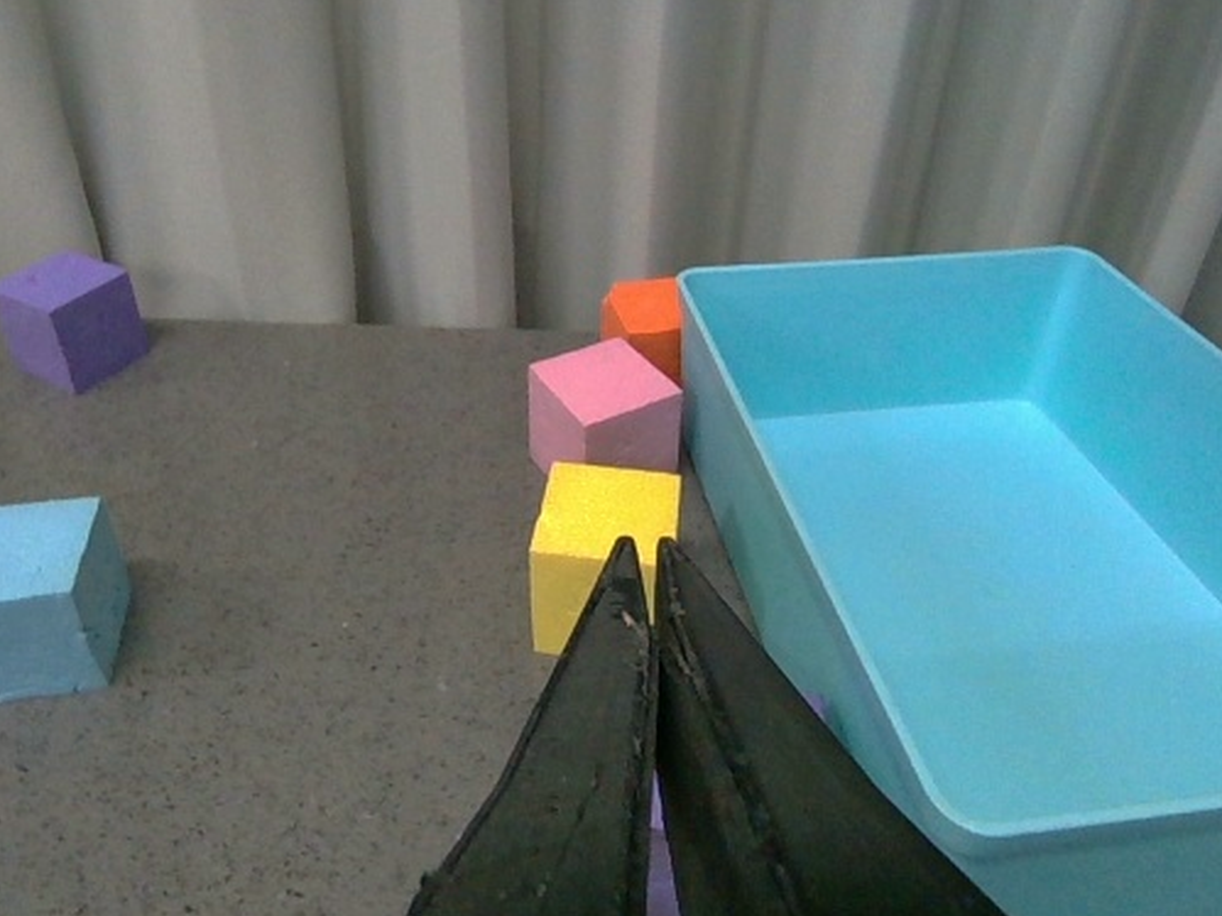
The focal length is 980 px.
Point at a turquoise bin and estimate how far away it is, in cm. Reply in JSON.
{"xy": [1019, 522], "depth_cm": 49.5}
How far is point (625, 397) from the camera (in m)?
0.488
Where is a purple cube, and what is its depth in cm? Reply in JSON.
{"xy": [67, 309], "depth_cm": 57.7}
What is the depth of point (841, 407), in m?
0.578
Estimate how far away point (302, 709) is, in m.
0.404
